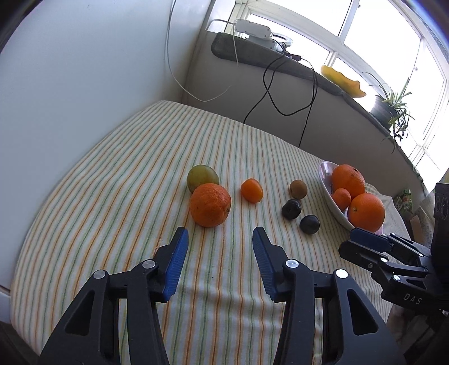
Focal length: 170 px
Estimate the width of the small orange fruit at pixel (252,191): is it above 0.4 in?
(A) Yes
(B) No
(A) Yes
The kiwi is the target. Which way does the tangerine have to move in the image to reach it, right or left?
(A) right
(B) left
(A) right
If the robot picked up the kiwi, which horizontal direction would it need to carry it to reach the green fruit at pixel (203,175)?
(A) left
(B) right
(A) left
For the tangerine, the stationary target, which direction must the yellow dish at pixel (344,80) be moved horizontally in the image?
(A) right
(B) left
(B) left
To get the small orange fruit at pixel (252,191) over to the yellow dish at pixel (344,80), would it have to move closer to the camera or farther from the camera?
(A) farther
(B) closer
(A) farther
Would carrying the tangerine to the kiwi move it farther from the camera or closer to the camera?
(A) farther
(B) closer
(A) farther
